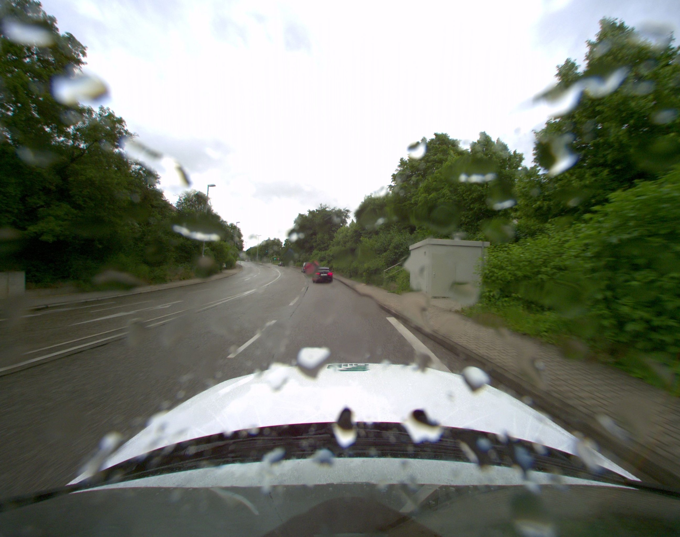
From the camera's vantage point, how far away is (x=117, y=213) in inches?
574

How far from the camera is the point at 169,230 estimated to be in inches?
850

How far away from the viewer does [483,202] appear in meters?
17.4

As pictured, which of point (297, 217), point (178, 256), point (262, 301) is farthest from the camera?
point (297, 217)

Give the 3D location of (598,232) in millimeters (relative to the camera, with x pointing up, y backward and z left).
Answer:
(520, -3915, -3895)

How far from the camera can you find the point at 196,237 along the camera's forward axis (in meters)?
26.4

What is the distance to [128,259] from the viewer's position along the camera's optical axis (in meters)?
17.3

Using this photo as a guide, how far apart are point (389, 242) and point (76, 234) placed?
19.5 meters

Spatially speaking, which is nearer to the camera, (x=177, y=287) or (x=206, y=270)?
(x=177, y=287)

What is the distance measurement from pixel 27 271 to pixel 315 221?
218ft

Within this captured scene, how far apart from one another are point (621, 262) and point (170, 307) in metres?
13.1

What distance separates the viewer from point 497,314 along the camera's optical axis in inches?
247

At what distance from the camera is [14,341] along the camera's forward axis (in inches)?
229

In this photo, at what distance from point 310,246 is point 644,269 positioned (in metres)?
77.5

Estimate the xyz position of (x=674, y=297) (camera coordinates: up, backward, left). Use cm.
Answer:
(-37, -314, -407)

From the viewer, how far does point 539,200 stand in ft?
31.8

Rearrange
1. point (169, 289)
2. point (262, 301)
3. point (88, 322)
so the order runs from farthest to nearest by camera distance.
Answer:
point (169, 289)
point (262, 301)
point (88, 322)

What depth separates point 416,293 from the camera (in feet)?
40.6

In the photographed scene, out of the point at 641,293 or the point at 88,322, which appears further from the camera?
the point at 88,322

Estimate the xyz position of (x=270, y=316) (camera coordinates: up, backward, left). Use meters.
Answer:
(-1.54, -8.04, 2.34)

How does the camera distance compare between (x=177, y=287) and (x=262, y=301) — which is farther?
(x=177, y=287)

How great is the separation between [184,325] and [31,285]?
1181 centimetres

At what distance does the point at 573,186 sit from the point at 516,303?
4.84m
